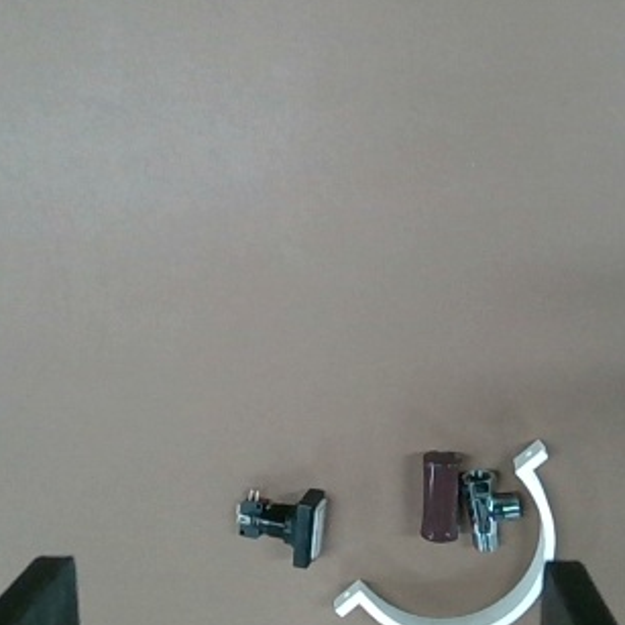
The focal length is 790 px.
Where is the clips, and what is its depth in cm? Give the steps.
Pixel: (286, 518)
Endpoints: (239, 529), (324, 529)
Size in the image = 324 − 239 = 85 px
Physical size ≈ 6.4 cm
Distance from the camera = focal length × physical size ÷ size in the image = 790 × 6.4 ÷ 85 = 59.5 cm
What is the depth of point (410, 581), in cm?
60.5
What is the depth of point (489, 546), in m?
0.579
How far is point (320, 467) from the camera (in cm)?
59.6
